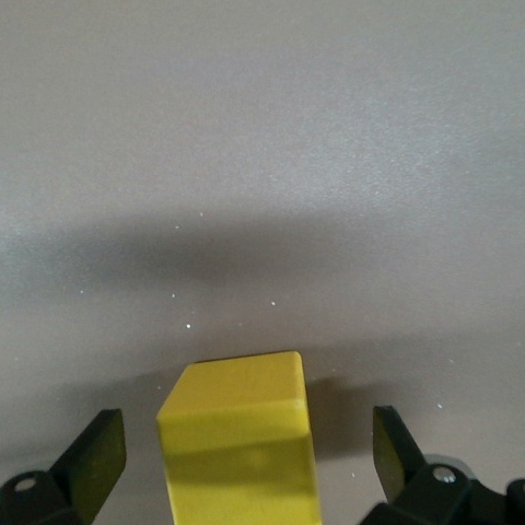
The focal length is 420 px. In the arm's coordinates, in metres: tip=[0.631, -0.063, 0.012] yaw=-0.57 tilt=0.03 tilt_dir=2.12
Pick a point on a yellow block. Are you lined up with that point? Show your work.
Yellow block: pixel (234, 431)
Where the gripper would land: (249, 418)
Error right in the picture: about -0.002 m
Error up in the picture: about 0.009 m (measured in the arm's xy plane; from this camera angle, the point appears below the landing spot)
Picture right, in the arm's axes = (cos(yaw), sin(yaw)) = (cos(-0.57), sin(-0.57)) = (0.842, -0.540)
Picture up, in the arm's axes = (-sin(yaw), cos(yaw)) = (0.540, 0.842)
Move = error right * picture right + error up * picture up = -0.002 * (0.842, -0.540) + 0.009 * (0.540, 0.842) = (0.003, 0.009) m
Goal = tip + move = (0.631, -0.063) + (0.003, 0.009) = (0.634, -0.054) m
Distance to move = sqrt(0.003^2 + 0.009^2) = 0.009 m
Lined up (within 0.02 m)? 0.009 < 0.02, so yes
